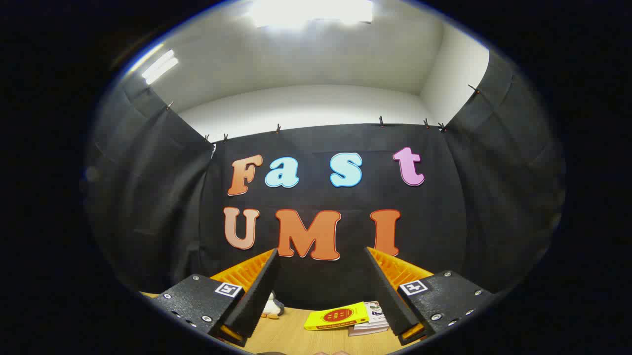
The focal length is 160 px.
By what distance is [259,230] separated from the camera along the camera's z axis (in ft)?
3.003

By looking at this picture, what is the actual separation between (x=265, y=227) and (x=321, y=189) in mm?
429

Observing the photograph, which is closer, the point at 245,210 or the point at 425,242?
the point at 425,242

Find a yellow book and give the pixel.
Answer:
(336, 316)

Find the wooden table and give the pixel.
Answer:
(296, 337)

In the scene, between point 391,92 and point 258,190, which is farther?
point 391,92

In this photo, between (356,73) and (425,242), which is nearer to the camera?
(425,242)

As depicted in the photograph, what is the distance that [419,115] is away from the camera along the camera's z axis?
1.871m

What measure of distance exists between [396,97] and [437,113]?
74.0 centimetres

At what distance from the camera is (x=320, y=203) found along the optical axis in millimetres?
892

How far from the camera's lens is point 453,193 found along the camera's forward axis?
0.713 meters

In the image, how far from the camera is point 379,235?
738mm

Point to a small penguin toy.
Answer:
[271,306]

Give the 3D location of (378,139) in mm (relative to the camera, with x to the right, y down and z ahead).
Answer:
(390, -344, 999)

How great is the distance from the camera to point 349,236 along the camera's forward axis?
776 millimetres

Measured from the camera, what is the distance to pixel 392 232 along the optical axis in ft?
2.390

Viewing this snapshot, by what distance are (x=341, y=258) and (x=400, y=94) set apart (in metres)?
2.823

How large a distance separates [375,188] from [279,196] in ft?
1.893

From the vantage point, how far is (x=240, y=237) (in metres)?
0.935

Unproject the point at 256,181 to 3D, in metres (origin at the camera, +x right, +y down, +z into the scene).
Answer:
(-0.457, -0.019, 1.093)
